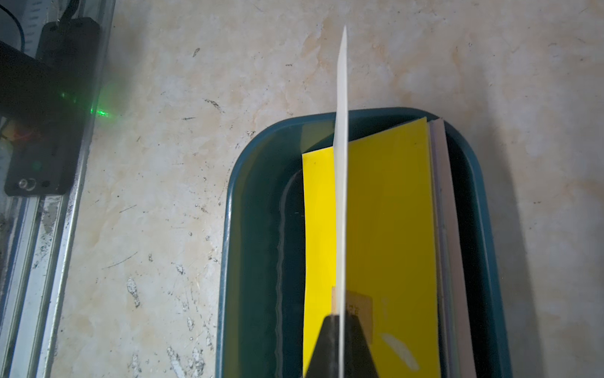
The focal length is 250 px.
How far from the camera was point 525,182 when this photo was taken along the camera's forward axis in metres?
0.185

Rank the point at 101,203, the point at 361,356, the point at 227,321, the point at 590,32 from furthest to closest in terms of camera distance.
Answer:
the point at 101,203, the point at 590,32, the point at 227,321, the point at 361,356

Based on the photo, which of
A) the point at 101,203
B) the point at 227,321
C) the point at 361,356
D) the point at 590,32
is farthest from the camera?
the point at 101,203

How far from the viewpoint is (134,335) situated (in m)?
0.249

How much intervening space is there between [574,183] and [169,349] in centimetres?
36.9

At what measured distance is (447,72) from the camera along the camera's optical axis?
0.707 ft

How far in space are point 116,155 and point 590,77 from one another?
1.510 ft

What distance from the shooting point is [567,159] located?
0.588 feet

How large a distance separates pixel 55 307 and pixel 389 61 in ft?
1.293

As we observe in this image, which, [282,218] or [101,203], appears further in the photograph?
[101,203]

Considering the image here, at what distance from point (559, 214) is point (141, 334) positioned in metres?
0.373

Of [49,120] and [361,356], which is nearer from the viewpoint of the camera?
[361,356]

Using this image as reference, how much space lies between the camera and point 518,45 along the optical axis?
0.204 m

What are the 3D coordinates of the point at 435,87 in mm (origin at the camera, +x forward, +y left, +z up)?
(216, -124, 87)

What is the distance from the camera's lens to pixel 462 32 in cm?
21.8

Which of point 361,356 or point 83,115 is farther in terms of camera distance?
point 83,115

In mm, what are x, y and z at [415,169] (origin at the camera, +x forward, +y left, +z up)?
(133, -64, 10)

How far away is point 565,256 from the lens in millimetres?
169

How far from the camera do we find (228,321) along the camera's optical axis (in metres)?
0.157

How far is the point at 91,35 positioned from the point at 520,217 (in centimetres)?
48.5

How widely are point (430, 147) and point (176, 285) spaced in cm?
24.4

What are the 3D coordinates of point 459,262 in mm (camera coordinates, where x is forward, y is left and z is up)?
(125, -85, -37)

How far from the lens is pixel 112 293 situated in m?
0.263
